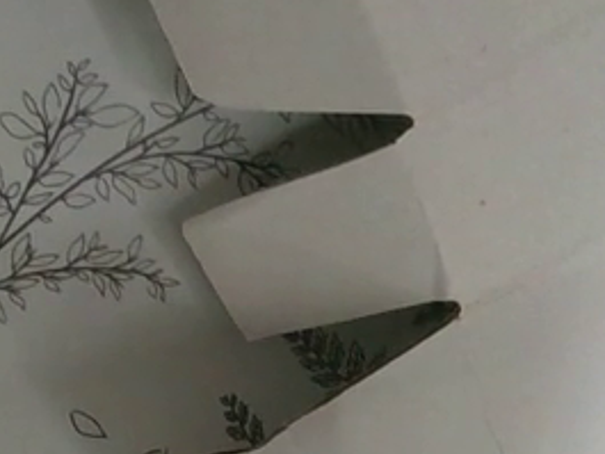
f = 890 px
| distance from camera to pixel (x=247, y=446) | 15.0cm |
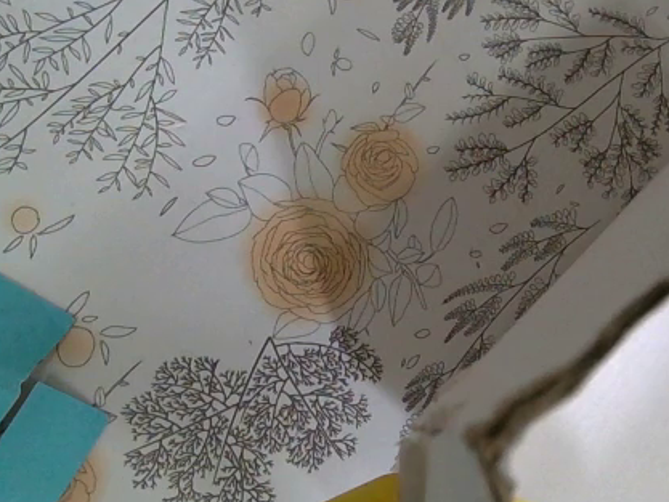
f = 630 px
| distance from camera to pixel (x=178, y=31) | 21.9cm |
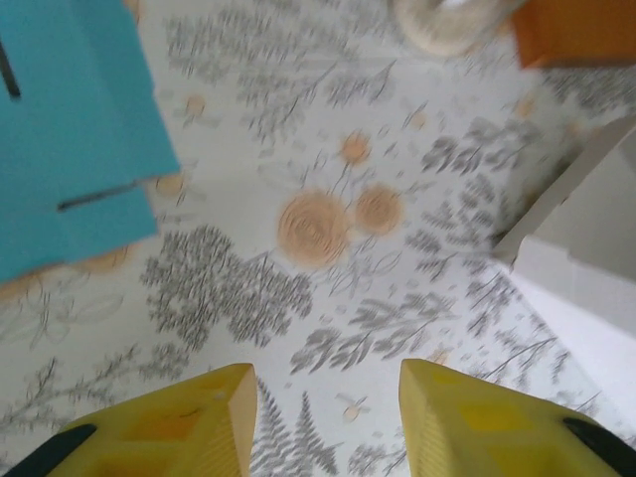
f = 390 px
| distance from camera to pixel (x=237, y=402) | 7.7cm |
